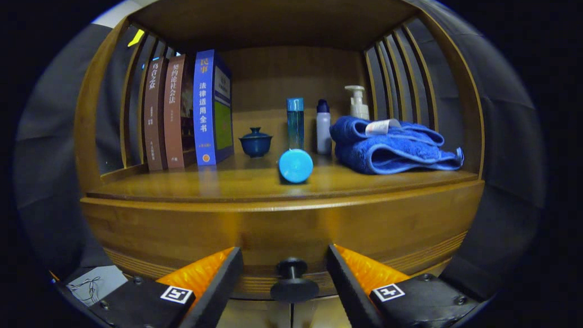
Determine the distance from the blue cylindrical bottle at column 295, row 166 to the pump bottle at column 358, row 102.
31.3 centimeters
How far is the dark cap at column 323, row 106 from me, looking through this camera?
39.1 centimeters
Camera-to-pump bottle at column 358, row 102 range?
38.9 centimeters
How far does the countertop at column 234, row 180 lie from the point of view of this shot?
18.8 centimeters
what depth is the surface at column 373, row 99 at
45.0 centimeters
